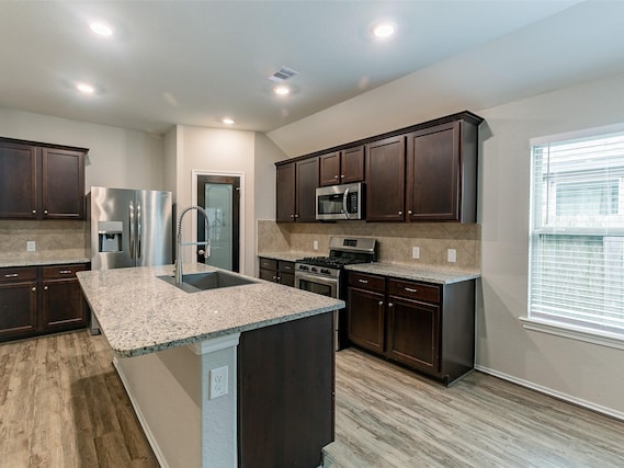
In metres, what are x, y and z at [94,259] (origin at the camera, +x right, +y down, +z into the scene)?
(-2.67, 0.31, 3.97)

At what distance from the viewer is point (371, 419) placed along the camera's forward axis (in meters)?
2.40

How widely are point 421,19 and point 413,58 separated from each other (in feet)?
1.80

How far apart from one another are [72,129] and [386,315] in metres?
4.74

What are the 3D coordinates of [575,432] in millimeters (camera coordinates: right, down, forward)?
(1771, 1340, 2310)

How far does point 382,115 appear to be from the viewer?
3.78 metres

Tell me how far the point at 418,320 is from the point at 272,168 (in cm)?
329

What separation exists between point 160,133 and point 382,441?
16.5 feet

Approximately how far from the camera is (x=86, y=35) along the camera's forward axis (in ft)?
7.98

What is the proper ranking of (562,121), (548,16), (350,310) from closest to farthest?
(548,16)
(562,121)
(350,310)

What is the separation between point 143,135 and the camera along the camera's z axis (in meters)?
5.04

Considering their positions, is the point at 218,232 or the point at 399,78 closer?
the point at 399,78

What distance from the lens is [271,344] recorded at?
5.35ft

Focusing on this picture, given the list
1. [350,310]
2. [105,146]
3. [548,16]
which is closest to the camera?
[548,16]

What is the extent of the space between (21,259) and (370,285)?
172 inches

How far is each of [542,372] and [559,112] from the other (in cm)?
213

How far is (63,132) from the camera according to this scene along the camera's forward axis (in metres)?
4.37

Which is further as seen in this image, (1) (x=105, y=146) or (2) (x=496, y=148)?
(1) (x=105, y=146)

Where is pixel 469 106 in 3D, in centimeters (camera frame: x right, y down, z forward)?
(148, -120, 319)

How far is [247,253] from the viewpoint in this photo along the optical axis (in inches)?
199

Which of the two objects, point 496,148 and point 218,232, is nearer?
point 496,148

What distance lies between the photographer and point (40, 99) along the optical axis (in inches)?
145

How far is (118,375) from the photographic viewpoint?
9.78 ft
